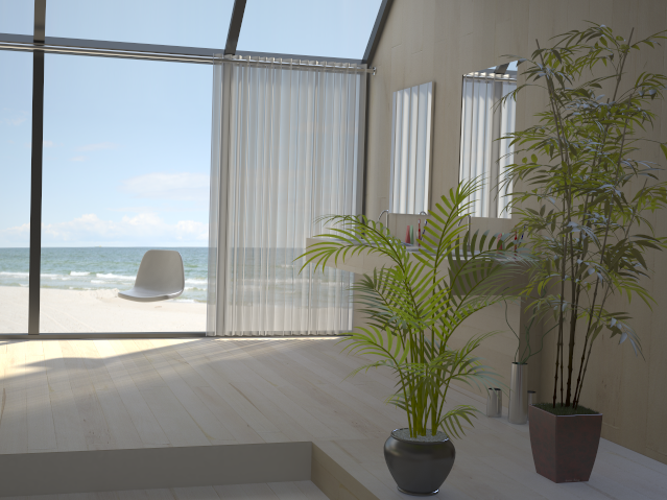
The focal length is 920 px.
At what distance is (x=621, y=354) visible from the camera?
4216mm

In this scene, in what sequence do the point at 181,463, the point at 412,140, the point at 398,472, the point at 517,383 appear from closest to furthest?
the point at 398,472
the point at 181,463
the point at 517,383
the point at 412,140

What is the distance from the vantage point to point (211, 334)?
6.79m

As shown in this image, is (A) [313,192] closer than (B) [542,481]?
No

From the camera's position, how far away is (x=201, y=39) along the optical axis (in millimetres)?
16753

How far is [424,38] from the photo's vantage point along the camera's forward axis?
20.5 ft

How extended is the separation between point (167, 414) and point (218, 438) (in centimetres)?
50

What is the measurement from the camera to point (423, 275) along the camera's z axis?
4.94 meters

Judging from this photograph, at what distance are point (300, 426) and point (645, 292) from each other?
5.36ft

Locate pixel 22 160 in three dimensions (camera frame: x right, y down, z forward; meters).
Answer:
(-5.52, -1.59, 16.08)

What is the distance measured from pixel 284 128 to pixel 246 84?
437 mm

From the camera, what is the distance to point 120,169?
54.5ft

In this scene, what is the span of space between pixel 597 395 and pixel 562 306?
1.02 meters

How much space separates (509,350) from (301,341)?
2329 mm

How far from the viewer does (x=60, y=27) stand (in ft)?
53.0

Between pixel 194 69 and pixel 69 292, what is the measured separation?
4.67 m

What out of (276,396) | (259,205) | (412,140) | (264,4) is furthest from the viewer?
(264,4)

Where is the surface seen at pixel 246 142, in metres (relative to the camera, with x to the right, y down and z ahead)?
(-0.64, -0.79, 6.77)

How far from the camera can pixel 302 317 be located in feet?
23.2

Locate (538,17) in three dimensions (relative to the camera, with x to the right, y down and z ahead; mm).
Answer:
(1067, -1219, 4903)

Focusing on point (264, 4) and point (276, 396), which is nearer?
point (276, 396)

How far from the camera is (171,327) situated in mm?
16944

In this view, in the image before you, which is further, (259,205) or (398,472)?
(259,205)
